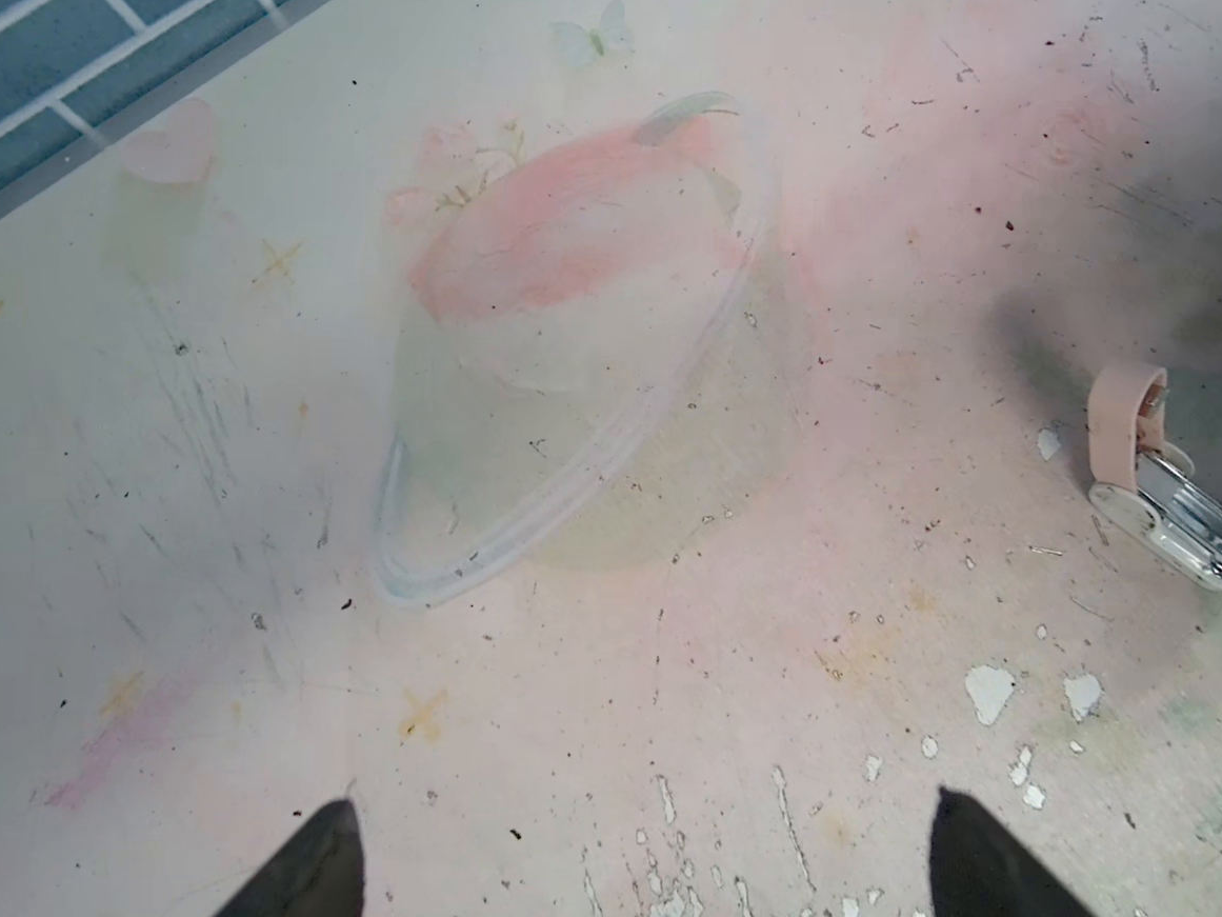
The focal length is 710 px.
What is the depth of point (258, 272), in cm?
36.2
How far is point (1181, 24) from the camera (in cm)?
35.0
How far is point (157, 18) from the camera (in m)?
0.394
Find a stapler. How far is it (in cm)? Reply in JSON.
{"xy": [1148, 495], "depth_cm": 27.9}
